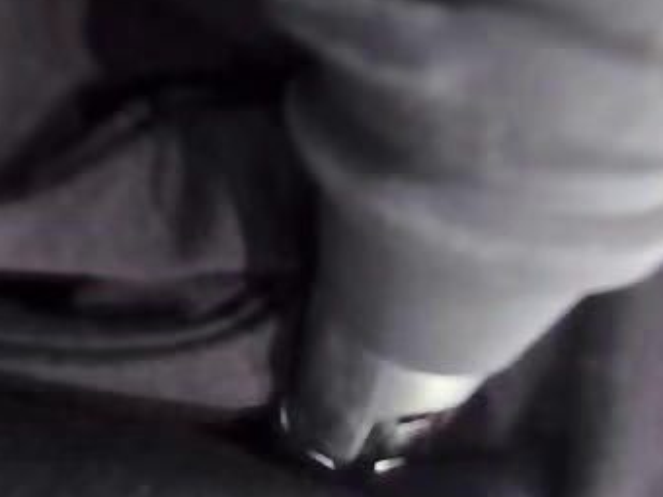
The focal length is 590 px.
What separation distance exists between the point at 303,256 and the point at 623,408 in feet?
0.163

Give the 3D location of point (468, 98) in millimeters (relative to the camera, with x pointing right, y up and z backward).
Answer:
(10, 11, -47)

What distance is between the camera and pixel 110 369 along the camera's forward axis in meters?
0.066

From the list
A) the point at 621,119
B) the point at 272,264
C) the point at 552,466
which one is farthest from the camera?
the point at 552,466

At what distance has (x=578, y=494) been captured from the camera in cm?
9.0

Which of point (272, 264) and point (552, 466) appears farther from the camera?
point (552, 466)

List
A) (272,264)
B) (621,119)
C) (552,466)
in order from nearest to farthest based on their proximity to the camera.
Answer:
(621,119) → (272,264) → (552,466)

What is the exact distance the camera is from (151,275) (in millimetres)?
67

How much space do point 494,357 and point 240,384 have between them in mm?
31

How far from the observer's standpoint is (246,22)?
6.5 cm

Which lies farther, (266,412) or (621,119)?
(266,412)

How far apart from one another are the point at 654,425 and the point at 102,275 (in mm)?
76

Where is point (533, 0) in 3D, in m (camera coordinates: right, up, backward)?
(0.014, 0.017, -0.045)

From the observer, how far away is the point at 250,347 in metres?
0.072

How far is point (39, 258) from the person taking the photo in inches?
2.45

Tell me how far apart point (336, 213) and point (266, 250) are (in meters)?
0.016

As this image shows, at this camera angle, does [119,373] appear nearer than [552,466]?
Yes

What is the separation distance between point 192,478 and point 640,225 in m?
0.058

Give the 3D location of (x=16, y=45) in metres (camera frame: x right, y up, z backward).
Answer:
(-0.033, 0.021, -0.059)

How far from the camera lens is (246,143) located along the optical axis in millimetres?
68

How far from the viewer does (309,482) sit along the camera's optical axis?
80mm

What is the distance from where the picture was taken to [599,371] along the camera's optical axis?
0.277 feet
